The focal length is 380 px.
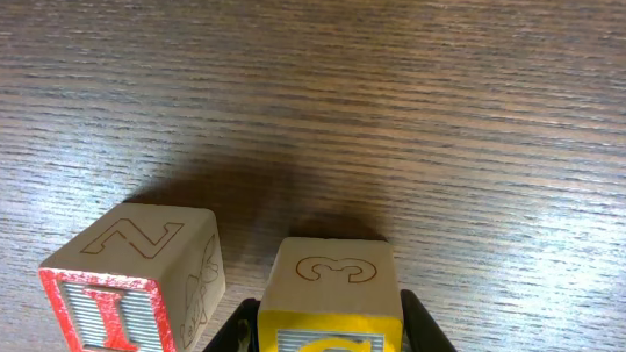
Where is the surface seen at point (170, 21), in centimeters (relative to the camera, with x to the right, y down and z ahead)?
(-3.3, -3.5, 8.8)

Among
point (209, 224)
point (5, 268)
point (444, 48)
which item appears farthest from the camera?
point (5, 268)

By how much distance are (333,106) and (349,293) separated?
43mm

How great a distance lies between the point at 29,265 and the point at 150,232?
0.068 meters

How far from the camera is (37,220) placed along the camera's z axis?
12.1 centimetres

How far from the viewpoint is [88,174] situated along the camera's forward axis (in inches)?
4.32

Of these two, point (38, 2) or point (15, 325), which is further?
point (15, 325)

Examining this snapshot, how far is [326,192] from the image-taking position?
0.098m

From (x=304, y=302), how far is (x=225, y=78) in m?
0.055

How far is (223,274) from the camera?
114 mm

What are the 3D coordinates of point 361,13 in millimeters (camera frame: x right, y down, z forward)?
(10, -34, 80)

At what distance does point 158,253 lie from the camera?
88 mm

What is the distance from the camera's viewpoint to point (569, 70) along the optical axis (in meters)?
0.077

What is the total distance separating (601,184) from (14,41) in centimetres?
14.7

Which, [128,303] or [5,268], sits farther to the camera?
[5,268]

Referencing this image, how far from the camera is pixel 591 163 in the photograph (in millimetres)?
84

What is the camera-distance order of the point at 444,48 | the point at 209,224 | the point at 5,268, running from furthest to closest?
the point at 5,268
the point at 209,224
the point at 444,48

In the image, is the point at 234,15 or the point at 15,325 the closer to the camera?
the point at 234,15

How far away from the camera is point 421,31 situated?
7.9 centimetres

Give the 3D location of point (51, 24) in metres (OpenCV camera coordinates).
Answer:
(-0.064, -0.037, 0.093)

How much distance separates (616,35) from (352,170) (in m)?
0.060

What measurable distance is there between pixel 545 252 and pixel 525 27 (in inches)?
2.19

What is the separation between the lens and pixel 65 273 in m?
0.084
